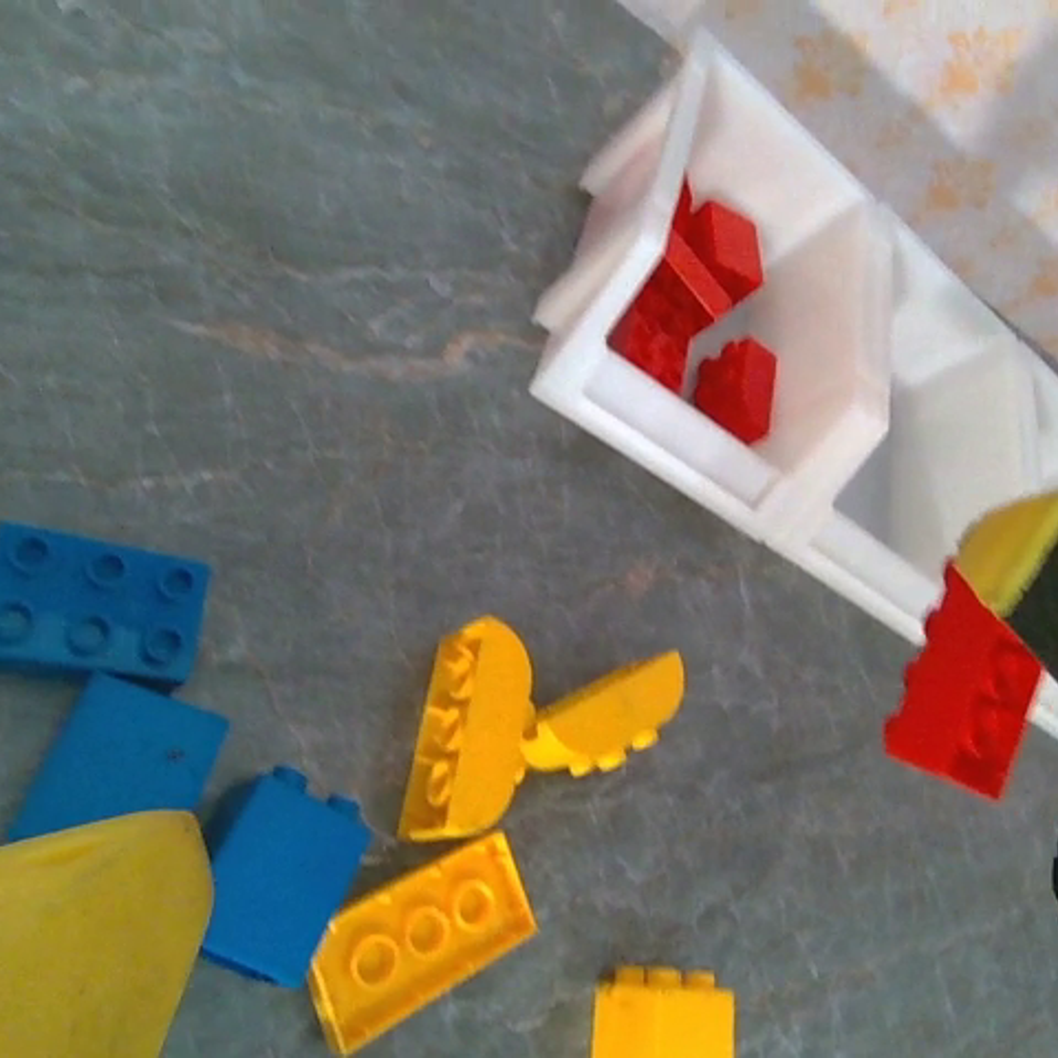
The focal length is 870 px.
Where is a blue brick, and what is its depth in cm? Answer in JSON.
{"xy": [133, 750], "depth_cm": 19.2}
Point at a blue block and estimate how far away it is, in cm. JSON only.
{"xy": [65, 605], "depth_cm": 20.3}
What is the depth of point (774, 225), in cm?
43.2
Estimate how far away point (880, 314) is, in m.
0.382
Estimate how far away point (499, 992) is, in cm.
25.8
